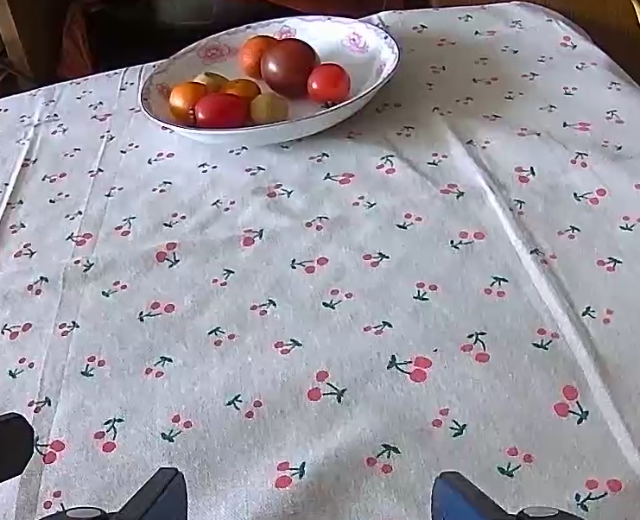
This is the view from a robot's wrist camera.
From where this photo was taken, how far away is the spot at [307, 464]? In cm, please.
23 cm
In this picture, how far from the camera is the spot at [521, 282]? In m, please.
0.29 m
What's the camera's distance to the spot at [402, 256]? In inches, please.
12 in
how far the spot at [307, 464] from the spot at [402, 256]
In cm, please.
12 cm
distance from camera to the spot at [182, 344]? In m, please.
0.29 m
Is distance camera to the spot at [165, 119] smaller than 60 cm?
yes
